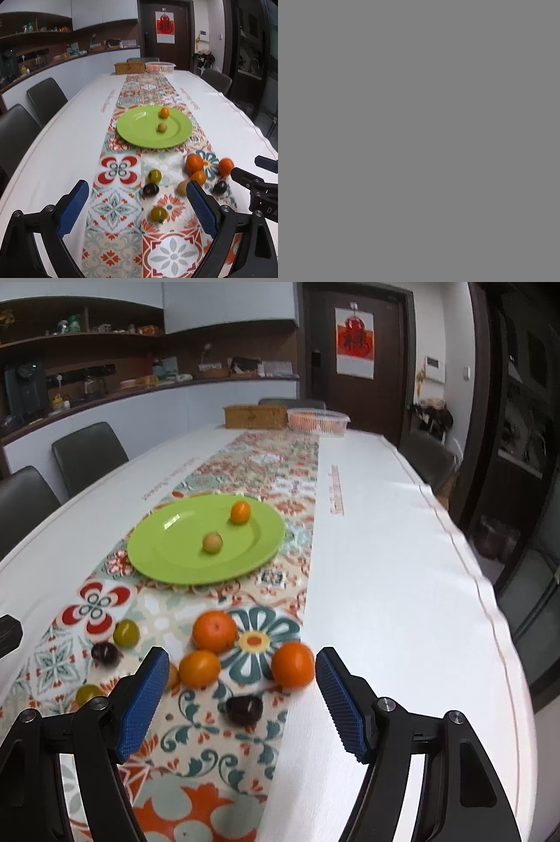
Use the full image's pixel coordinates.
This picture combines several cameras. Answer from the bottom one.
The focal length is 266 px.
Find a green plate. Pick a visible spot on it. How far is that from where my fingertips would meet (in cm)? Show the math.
Where the fingertips would meet: at (244, 652), depth ≈ 12.9 cm
Green plate: at (174, 549), depth ≈ 35.3 cm
Ahead = object depth - fingertip depth = 35.3 - 12.9 = 22.4 cm
Right of the fingertips ≈ -9.4 cm
Down from the fingertips ≈ -7.6 cm
Total distance = sqrt(ahead^2 + right^2 + down^2) = sqrt(22.4^2 + (-9.4)^2 + (-7.6)^2) = 25.5 cm
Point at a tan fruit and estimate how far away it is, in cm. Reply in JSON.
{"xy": [213, 543], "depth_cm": 33.0}
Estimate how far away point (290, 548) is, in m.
0.351
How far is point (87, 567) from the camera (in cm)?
34.5
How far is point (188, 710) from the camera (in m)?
0.197
